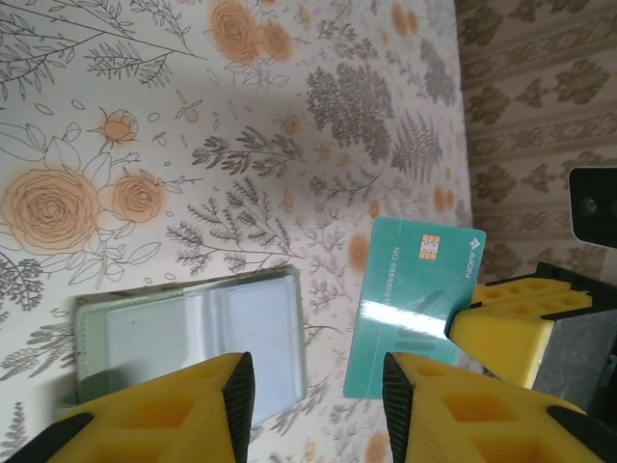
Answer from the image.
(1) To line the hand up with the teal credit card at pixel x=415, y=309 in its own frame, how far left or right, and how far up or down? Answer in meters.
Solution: The in-plane displacement from the gripper axis to the teal credit card at pixel x=415, y=309 amounts to 0.044 m right and 0.033 m down.
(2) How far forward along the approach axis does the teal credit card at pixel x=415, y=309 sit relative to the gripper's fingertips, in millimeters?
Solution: The teal credit card at pixel x=415, y=309 is 68 mm ahead.
